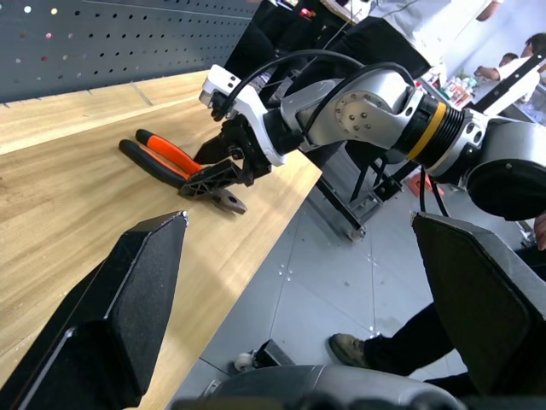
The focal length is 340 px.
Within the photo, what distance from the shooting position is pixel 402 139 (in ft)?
1.018

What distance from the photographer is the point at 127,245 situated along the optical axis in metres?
0.075

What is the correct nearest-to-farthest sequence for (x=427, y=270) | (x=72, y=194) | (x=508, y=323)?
(x=508, y=323)
(x=427, y=270)
(x=72, y=194)

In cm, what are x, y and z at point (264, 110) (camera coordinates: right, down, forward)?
(-0.8, -10.0, 35.3)

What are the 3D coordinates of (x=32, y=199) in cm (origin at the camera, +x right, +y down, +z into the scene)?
(-19.4, -0.5, 26.9)

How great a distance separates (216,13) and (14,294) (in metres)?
0.498

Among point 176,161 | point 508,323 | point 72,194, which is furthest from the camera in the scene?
point 176,161

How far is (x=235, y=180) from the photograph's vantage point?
359mm

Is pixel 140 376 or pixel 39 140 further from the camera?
pixel 39 140

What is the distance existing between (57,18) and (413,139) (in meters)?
0.348

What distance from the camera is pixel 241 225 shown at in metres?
0.393

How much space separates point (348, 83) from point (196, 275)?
226 mm

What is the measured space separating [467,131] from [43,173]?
37.9 cm

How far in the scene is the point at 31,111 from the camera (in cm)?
33.1

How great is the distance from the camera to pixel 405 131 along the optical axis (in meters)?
0.305

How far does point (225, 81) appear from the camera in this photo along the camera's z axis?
1.071 feet

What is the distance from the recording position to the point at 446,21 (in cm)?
102.3

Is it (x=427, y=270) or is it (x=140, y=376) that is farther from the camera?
(x=427, y=270)

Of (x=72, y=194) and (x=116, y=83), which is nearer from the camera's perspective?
(x=72, y=194)

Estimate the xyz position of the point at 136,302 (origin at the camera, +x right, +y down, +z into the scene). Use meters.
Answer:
(-0.028, 0.020, 0.069)

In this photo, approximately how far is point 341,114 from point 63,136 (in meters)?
0.274

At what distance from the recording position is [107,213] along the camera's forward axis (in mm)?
300

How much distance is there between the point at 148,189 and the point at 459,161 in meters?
0.305
